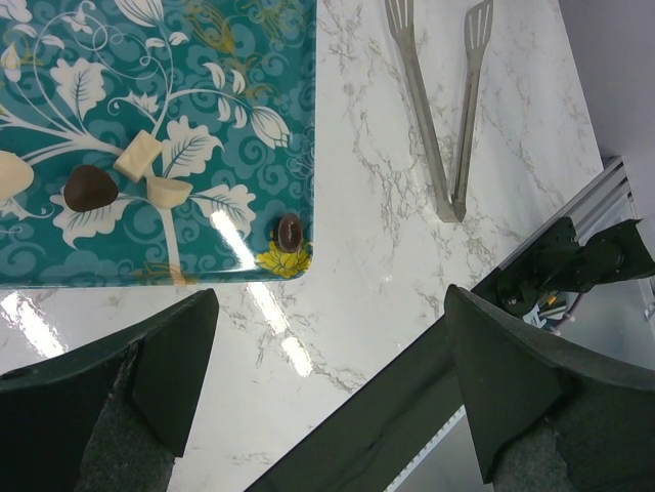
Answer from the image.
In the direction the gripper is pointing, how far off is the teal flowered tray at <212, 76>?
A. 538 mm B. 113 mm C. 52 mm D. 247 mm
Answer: D
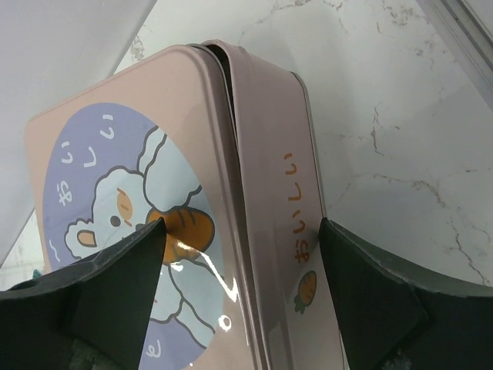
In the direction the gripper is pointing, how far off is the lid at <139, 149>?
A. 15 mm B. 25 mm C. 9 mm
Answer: B
